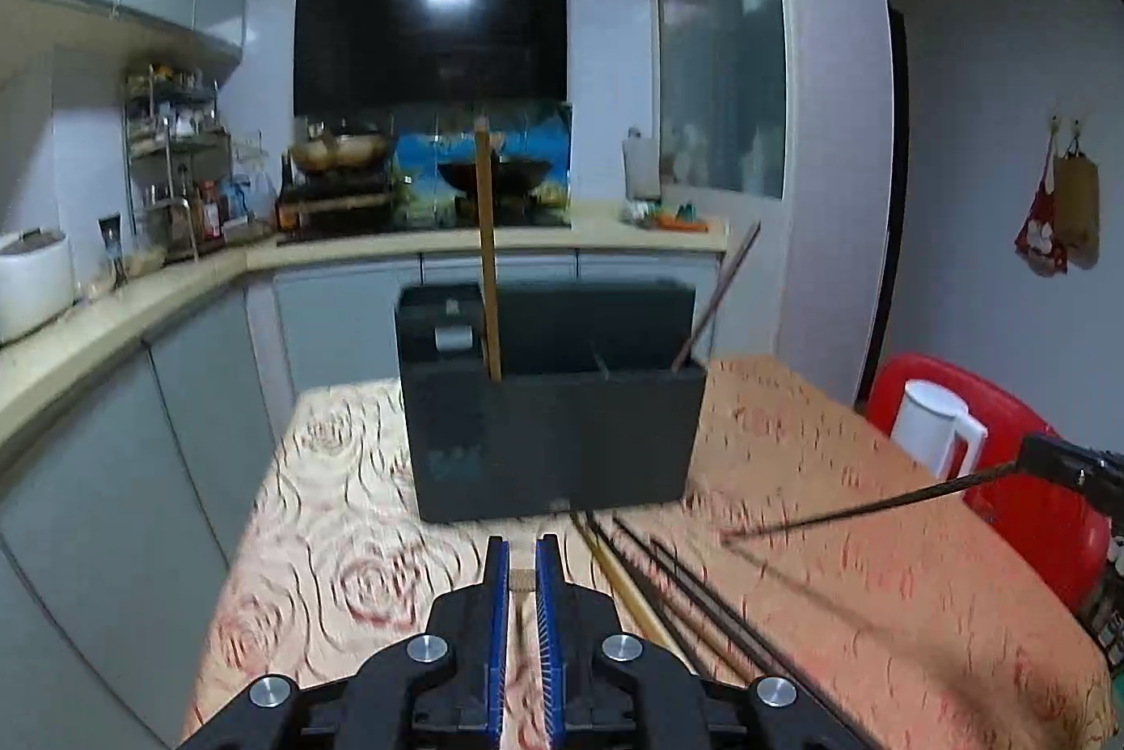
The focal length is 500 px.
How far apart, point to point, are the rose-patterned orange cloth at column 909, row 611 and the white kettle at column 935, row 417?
21.2 inches
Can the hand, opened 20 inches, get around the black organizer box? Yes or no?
yes
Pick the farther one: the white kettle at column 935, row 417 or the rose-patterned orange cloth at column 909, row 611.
the white kettle
